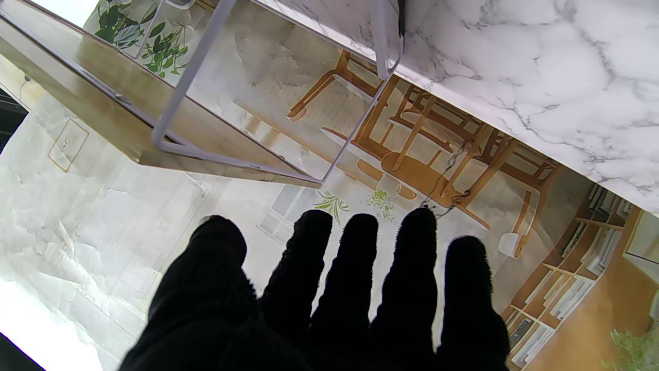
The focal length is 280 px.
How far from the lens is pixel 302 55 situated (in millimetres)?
677

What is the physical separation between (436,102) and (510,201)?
0.263 metres

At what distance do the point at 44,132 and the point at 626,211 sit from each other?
1.474 m

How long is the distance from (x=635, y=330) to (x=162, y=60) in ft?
4.106

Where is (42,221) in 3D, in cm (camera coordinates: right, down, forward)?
(-79.0, 6.9, 77.9)

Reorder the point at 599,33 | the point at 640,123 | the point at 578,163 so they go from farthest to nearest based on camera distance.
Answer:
1. the point at 578,163
2. the point at 640,123
3. the point at 599,33

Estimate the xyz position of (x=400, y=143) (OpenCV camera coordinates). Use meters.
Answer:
(0.171, -0.119, 0.626)

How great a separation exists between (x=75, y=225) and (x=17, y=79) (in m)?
2.564

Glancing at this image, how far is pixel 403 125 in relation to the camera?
628 millimetres

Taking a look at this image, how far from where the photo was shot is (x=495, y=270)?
591mm

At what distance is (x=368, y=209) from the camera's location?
2.048ft

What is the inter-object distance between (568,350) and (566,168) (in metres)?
0.377

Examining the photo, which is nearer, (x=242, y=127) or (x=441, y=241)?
(x=441, y=241)

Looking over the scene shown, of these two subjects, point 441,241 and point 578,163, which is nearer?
point 578,163

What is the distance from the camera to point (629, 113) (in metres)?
0.200

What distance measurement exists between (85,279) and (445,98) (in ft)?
3.069

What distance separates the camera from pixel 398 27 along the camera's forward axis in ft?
0.887

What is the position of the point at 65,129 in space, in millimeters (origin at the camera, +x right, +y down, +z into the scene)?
(-729, -192, 784)

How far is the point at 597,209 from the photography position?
575mm

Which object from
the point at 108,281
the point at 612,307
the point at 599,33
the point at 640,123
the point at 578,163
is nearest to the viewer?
the point at 599,33

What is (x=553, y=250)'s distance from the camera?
57.8 cm

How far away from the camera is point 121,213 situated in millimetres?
727
